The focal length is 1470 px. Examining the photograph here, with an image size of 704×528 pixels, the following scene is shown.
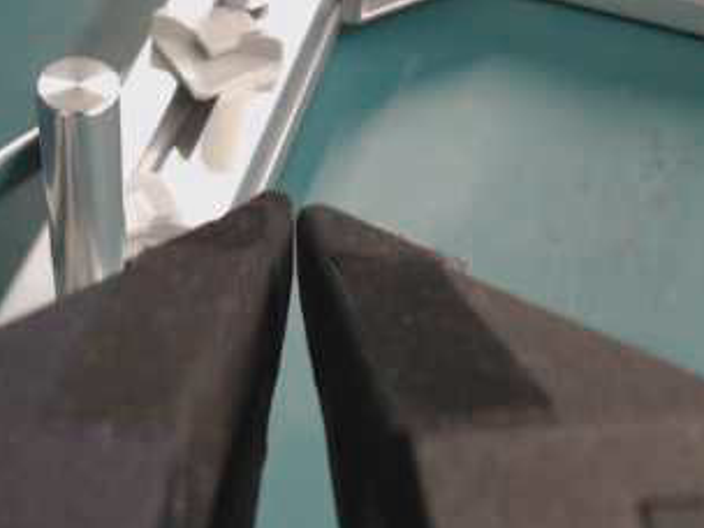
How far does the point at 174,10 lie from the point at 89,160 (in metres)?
0.08

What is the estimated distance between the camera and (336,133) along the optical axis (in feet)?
1.04

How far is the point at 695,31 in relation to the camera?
34.7cm

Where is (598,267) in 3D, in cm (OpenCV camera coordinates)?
(2.2, 0.0, 13.6)

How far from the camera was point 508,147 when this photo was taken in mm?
320

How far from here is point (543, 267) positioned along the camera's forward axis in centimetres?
15.0

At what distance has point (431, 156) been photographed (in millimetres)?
316

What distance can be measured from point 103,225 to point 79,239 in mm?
76

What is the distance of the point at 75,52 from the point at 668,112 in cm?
13.3

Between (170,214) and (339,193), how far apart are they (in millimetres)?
61

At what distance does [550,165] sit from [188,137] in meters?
0.09

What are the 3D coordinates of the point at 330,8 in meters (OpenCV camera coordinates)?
(-0.005, -0.056, 0.319)

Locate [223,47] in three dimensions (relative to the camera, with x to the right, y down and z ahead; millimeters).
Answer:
(-25, -42, 282)

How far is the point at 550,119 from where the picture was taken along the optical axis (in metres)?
0.33

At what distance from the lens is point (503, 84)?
33.2cm

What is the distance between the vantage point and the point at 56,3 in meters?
0.33

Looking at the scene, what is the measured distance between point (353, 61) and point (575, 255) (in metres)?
0.20

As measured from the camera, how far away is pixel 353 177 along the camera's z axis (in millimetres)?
310
